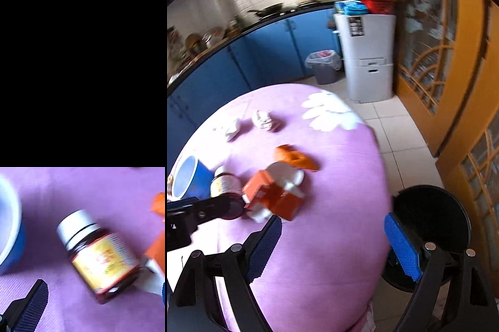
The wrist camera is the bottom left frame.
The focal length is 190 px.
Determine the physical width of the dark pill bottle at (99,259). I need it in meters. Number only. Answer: 0.04
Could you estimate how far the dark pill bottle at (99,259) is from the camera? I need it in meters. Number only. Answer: 0.12
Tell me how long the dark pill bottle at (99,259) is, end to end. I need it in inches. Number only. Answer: 3
